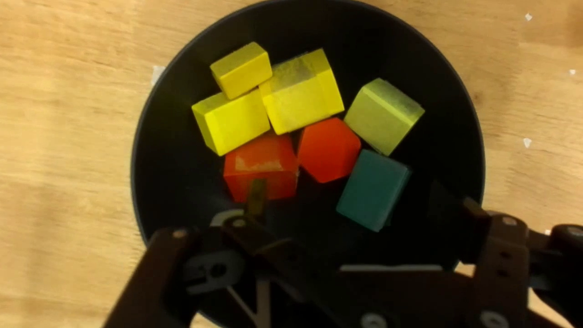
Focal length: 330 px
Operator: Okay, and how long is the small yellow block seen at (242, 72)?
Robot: Approximately 1.2 inches.
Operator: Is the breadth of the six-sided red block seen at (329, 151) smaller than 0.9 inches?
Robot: No
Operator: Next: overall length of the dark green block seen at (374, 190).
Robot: 1.7 inches or so.
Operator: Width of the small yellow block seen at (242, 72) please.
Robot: About 0.8 inches across.
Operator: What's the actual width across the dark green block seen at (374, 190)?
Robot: I'd say 1.2 inches.
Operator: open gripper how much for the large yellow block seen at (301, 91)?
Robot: Something like 1.6 inches.
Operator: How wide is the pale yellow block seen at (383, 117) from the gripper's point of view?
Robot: 1.4 inches, roughly.
